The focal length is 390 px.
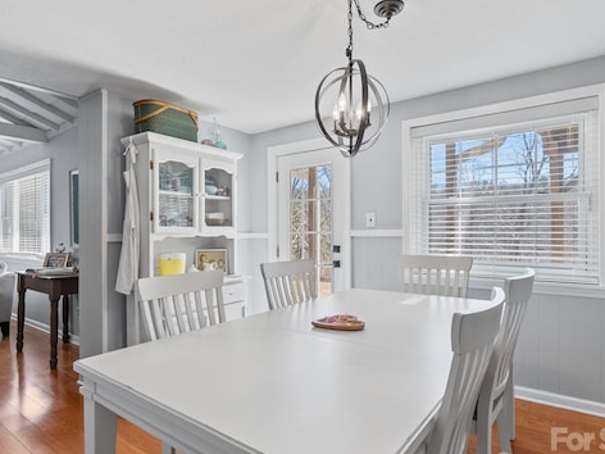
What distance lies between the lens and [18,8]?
1803mm

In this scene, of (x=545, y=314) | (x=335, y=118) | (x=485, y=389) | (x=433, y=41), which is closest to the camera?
(x=485, y=389)

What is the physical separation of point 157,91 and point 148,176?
714 mm

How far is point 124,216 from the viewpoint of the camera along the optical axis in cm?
295

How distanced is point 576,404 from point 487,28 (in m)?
2.41

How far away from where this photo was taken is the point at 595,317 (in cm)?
263

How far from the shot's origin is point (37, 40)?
6.95ft

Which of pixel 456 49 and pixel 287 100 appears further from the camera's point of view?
pixel 287 100

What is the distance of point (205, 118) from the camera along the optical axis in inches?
147

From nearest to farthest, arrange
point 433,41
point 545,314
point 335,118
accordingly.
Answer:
point 335,118, point 433,41, point 545,314

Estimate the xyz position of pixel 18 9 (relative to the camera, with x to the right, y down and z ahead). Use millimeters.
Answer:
(-1403, -1072, 1813)

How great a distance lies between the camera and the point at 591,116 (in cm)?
269

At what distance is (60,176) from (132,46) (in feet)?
8.26

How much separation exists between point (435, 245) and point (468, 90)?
4.03 ft

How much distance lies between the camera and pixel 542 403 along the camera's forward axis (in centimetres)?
276

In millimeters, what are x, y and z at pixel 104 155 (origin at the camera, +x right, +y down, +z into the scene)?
(-1536, -550, 2890)

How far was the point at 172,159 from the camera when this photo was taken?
117 inches

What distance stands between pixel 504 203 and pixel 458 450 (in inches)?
89.4

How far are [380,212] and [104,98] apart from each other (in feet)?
7.99

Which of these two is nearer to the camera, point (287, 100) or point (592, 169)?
point (592, 169)

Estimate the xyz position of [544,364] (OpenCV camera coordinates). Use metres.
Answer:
(1.63, 0.94, 2.77)

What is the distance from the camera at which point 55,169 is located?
4.17m

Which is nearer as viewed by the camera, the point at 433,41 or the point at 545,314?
the point at 433,41
